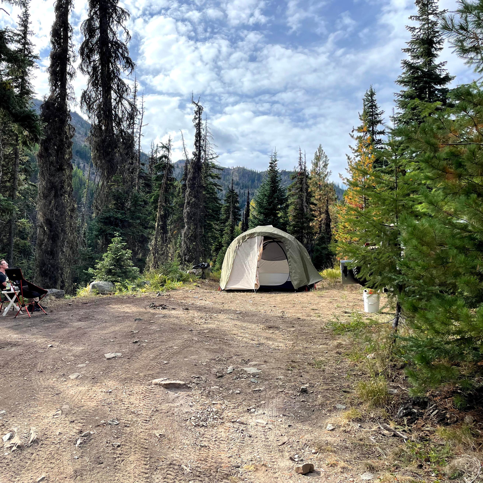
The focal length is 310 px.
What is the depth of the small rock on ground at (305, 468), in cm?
218.6
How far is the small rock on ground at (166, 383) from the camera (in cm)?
334.6
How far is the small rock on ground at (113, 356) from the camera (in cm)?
409.4
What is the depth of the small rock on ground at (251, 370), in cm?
387.3
